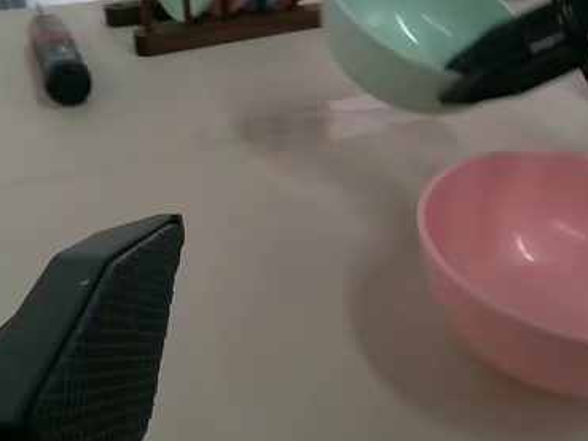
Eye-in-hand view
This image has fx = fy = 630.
- the raised pale mint-green plastic bowl at pixel x=399, y=23 camera depth: 0.406 metres
- proximity winner point x=86, y=352 vs point x=474, y=252: point x=86, y=352
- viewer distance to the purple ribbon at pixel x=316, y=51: not found
